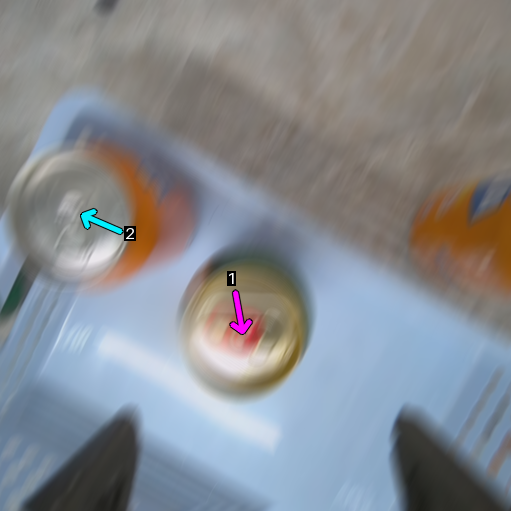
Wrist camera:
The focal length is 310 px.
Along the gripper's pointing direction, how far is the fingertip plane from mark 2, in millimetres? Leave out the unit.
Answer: 68
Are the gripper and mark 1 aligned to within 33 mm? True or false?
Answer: True.
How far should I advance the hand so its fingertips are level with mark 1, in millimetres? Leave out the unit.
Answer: 48
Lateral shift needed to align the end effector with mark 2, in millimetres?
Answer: left 82
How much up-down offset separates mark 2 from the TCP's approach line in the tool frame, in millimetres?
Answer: up 36
